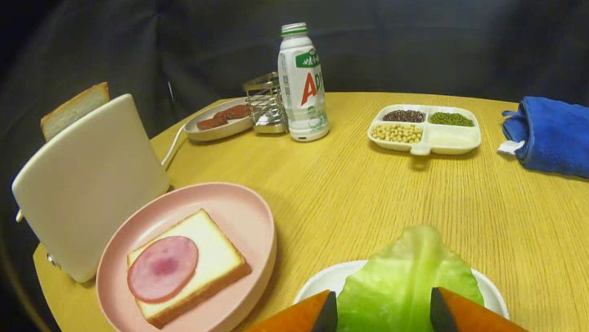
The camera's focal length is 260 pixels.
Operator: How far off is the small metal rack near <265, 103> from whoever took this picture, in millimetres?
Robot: about 454 mm
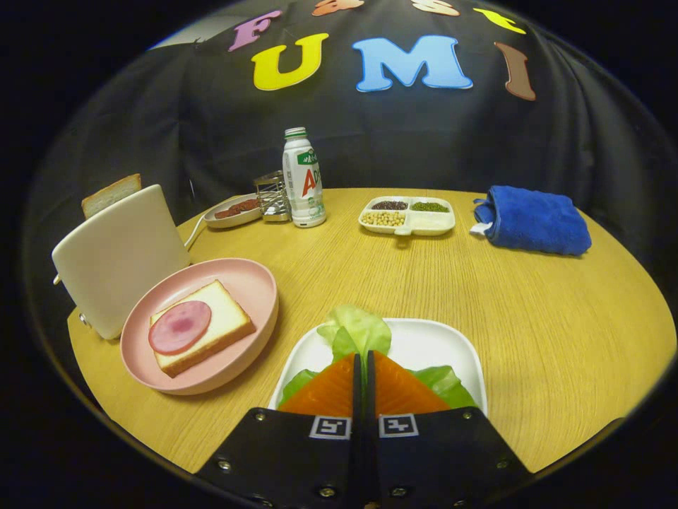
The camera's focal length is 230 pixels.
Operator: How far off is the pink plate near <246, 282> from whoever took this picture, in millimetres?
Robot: about 262 mm
